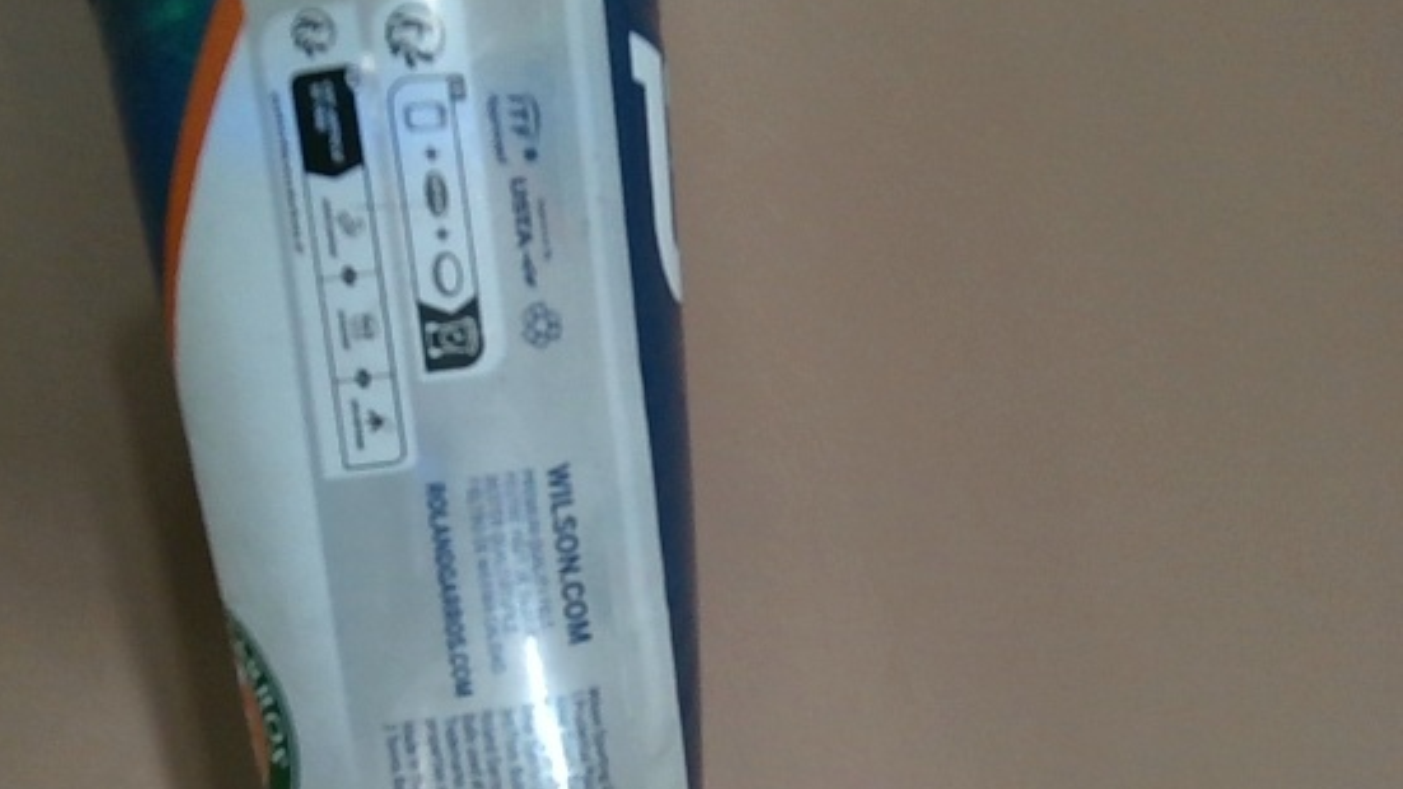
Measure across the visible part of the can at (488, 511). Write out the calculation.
True size ≈ 5.4 cm
Edge pixels: (209, 531), (689, 498)
Size in the image = sqrt((689 - 209)^2 + (531 - 498)^2) = 481 px
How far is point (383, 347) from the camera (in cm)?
9.9
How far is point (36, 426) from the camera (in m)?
0.214
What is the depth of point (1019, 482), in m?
0.295
